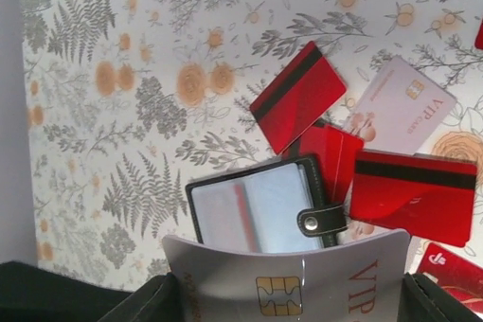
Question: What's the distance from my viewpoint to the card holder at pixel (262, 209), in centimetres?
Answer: Maybe 35.5 cm.

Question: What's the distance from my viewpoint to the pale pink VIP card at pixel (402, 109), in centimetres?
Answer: Maybe 28.7 cm.

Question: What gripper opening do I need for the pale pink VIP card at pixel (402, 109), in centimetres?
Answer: Around 5.6 cm across.

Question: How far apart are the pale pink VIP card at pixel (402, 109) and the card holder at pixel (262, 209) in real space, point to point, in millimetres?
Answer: 147 mm or so.

